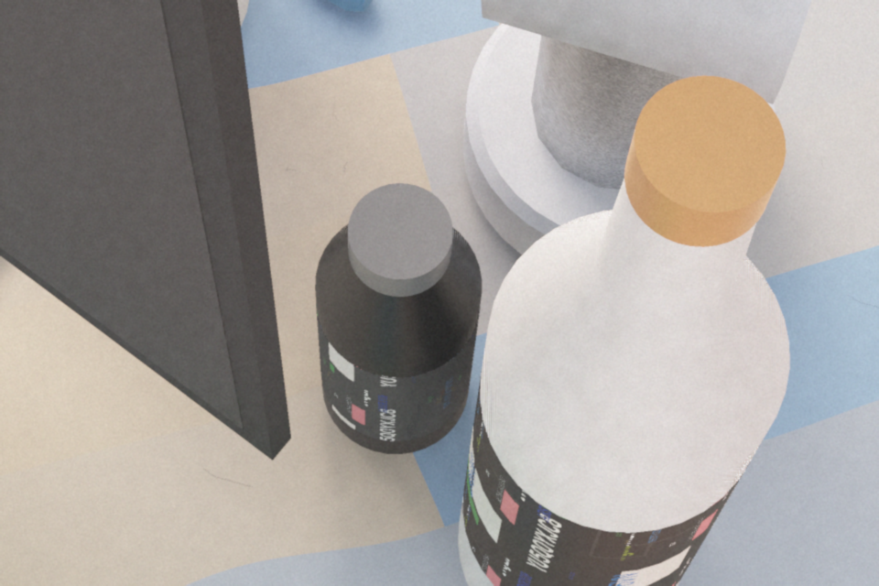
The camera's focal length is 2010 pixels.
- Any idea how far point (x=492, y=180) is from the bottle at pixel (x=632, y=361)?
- about 239mm
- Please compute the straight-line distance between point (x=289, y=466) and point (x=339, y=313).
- about 102mm
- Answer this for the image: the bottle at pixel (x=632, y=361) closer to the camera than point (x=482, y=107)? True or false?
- true
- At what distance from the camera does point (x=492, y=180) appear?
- about 688mm
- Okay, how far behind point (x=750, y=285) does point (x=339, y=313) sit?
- about 129mm
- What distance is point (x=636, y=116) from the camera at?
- about 635mm
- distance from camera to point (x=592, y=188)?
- about 685mm
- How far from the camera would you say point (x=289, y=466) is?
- about 681mm
